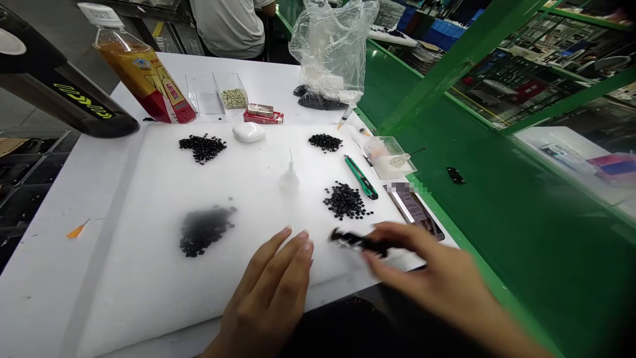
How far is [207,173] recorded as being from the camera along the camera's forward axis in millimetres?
259

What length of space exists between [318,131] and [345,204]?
24.3 centimetres

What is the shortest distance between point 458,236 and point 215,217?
446 mm

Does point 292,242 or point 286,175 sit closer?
point 292,242

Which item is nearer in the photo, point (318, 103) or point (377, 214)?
point (377, 214)

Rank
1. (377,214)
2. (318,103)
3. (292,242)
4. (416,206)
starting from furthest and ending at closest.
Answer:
(318,103)
(416,206)
(377,214)
(292,242)

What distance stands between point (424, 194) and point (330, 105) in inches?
16.40

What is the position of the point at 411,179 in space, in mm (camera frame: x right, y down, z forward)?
(246, 3, 383)

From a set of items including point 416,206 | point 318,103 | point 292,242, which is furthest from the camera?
point 318,103

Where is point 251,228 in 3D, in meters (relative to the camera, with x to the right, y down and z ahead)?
(-0.089, 0.096, 0.225)

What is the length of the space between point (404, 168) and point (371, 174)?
72mm

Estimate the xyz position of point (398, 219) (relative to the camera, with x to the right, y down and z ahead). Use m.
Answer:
(0.156, 0.098, 0.280)

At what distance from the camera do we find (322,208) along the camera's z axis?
263mm

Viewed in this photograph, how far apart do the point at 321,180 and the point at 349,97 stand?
0.376m

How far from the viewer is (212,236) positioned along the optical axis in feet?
0.670

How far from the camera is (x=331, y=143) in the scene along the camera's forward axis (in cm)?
35.1

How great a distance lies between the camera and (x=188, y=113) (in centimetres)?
32.7

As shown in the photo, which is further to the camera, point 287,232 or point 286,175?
point 286,175

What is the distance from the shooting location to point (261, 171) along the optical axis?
0.280 meters

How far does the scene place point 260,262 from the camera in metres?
0.162

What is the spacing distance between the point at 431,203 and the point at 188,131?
1.850ft

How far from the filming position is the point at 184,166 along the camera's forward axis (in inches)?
10.16

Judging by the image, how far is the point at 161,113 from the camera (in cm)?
29.8
